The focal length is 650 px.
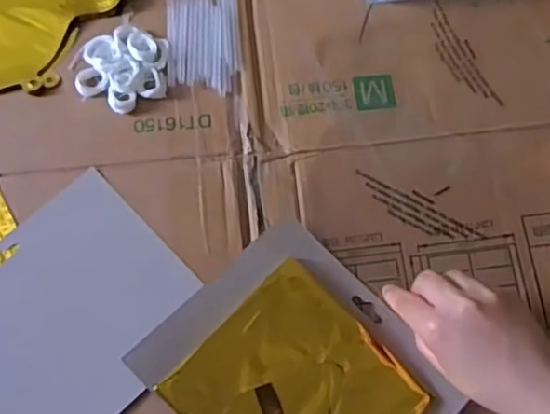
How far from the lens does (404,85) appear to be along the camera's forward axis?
0.548 m

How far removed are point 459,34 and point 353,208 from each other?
0.188 meters

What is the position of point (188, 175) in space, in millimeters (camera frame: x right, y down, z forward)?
(-70, -25, 529)

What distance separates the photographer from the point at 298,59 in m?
0.565

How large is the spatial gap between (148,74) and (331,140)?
16.5 cm

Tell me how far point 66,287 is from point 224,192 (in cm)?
14.1

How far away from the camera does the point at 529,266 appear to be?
495 mm

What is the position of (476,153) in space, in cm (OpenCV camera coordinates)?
(16.6, -4.4, 52.2)

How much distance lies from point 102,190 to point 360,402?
26.0 centimetres

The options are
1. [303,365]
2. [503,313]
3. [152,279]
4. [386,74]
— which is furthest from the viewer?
[386,74]

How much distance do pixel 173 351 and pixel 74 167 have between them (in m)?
0.184

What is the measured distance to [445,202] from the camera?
0.512m

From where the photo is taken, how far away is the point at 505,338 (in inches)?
15.43

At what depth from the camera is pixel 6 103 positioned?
559 millimetres

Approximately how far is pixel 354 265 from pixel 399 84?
165mm

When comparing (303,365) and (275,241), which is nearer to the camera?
(303,365)

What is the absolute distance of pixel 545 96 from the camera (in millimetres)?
539

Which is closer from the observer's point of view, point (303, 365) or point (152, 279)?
point (303, 365)

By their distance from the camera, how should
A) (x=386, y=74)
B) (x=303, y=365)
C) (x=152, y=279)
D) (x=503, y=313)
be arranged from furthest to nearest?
(x=386, y=74) > (x=152, y=279) > (x=303, y=365) > (x=503, y=313)

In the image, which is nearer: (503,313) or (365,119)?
(503,313)

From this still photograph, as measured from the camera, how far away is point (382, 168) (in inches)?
20.59

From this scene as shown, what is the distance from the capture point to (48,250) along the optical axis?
51.0cm

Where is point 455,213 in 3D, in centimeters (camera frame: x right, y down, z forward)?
(14.4, 0.6, 50.9)
